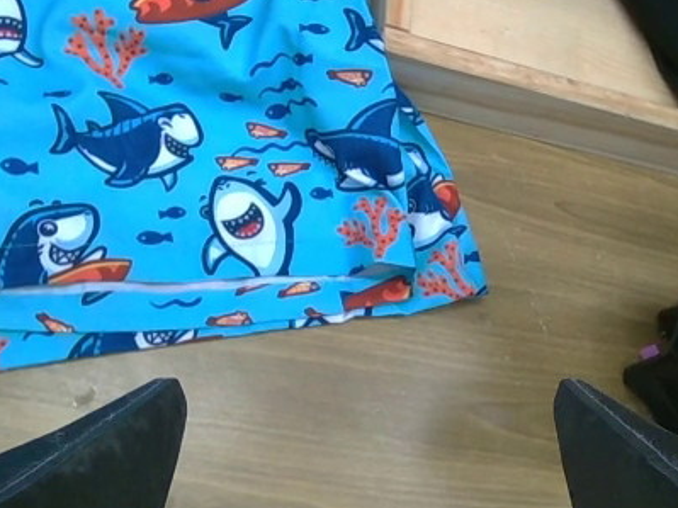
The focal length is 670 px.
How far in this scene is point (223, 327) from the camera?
0.363m

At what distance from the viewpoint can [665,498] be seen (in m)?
0.084

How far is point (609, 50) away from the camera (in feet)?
1.644

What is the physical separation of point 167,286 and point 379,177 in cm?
13.5

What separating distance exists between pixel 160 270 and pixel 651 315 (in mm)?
319

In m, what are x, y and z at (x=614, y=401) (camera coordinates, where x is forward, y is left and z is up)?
(0.121, -0.052, -0.028)

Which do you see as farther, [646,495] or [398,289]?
[398,289]

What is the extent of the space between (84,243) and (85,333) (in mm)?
46

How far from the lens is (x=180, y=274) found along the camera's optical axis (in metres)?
0.367

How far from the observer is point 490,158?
0.447 m

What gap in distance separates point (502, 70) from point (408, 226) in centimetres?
11.4

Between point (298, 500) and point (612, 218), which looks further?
point (612, 218)

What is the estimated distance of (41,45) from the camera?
0.383m

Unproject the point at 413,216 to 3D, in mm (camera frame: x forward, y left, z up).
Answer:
(410, -46, 22)

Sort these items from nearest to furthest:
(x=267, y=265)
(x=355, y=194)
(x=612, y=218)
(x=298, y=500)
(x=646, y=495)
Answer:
(x=646, y=495) → (x=298, y=500) → (x=267, y=265) → (x=355, y=194) → (x=612, y=218)

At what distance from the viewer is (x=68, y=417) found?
336 mm

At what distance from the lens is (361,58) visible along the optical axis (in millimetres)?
379

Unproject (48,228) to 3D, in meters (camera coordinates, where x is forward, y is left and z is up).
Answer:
(0.353, 0.147, 0.012)

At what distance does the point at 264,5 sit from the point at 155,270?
0.161 meters

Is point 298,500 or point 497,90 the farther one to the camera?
point 497,90

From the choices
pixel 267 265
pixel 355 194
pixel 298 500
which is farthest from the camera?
pixel 355 194

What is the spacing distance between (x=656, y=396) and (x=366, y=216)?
0.204 m

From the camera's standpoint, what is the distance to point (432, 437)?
0.374 meters
